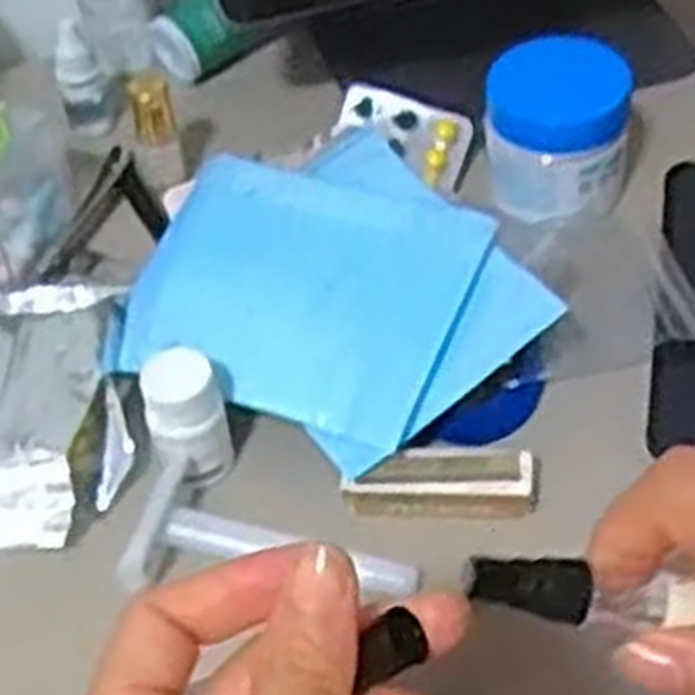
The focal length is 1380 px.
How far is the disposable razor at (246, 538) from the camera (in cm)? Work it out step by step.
Opposite edges: (161, 469), (416, 591)
True size across the line of sight ≈ 9.7 cm
Size in the image = √((416 − 161)² + (591 − 469)²) = 283 px
Distance from the camera = focal length × true size / size in the image = 1380 × 9.7 / 283 = 47.3 cm
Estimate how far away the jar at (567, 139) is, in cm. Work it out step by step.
Opposite edges: (557, 33), (555, 219)
True size across the line of sight ≈ 7.6 cm
Size in the image = √((557 − 555)² + (219 − 33)²) = 186 px
Distance from the camera = focal length × true size / size in the image = 1380 × 7.6 / 186 = 56.4 cm
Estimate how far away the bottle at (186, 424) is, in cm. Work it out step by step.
Opposite edges: (174, 347), (199, 485)
True size across the line of sight ≈ 4.9 cm
Size in the image = √((199 − 174)² + (485 − 347)²) = 140 px
Distance from the camera = focal length × true size / size in the image = 1380 × 4.9 / 140 = 48.3 cm
